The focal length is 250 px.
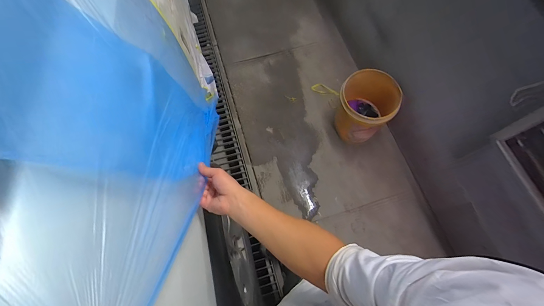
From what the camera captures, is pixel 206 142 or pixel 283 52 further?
pixel 283 52

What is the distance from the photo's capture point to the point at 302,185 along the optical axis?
1479 millimetres

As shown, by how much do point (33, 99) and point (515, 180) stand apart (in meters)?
1.224

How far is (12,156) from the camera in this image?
25.8cm

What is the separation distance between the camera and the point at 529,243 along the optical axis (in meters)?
0.917

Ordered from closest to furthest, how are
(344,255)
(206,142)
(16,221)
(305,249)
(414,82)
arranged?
(16,221)
(344,255)
(305,249)
(206,142)
(414,82)

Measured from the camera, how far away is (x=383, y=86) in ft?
4.322

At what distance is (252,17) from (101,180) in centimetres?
184.5

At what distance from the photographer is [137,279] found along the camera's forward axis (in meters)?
0.303

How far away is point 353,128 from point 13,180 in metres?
1.407

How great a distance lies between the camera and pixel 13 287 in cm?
22.1

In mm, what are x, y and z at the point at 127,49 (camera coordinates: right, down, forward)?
(-283, -202, 498)

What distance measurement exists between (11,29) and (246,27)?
67.57 inches

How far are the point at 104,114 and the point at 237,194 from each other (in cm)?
25.0

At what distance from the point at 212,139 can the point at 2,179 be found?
519 millimetres

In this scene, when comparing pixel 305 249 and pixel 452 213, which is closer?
pixel 305 249

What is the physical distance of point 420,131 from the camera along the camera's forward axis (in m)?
1.333

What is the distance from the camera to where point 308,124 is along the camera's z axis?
62.65 inches

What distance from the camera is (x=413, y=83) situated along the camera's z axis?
127.6 cm

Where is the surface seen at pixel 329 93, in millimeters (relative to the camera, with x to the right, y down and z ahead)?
(383, -396, 1701)

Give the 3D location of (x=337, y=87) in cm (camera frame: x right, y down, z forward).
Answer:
(43.3, -43.3, 168.9)

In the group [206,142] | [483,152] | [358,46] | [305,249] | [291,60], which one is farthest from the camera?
[291,60]

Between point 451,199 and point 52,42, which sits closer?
point 52,42
